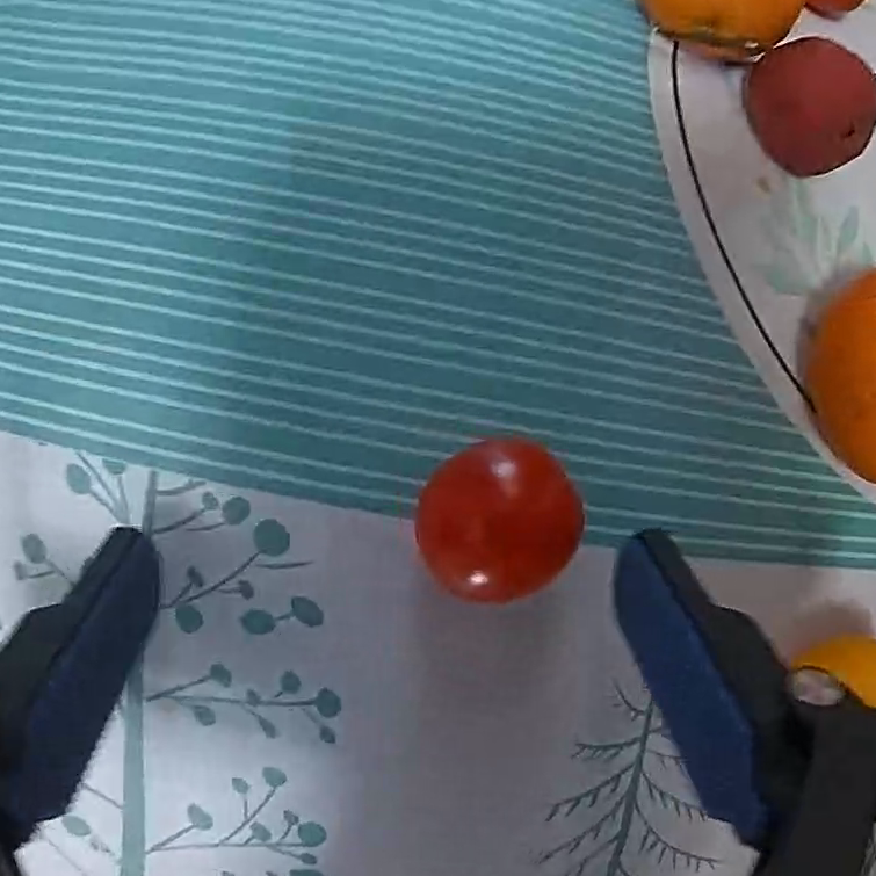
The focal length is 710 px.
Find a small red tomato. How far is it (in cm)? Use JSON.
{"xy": [501, 512], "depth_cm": 10.9}
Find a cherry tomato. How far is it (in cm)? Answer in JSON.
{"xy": [869, 670], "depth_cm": 10.5}
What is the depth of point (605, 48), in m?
0.151
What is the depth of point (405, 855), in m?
0.116
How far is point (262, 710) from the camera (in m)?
0.119
